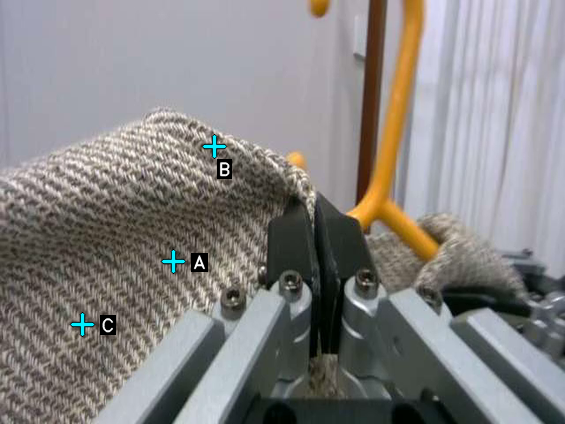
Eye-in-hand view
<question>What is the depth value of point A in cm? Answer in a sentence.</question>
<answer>The depth of point A is 14.4 centimetres.</answer>
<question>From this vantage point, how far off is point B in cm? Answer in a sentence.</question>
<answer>The estimated depth of point B from the camera is 14.2 centimetres.</answer>
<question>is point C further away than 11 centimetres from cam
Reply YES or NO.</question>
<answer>YES</answer>
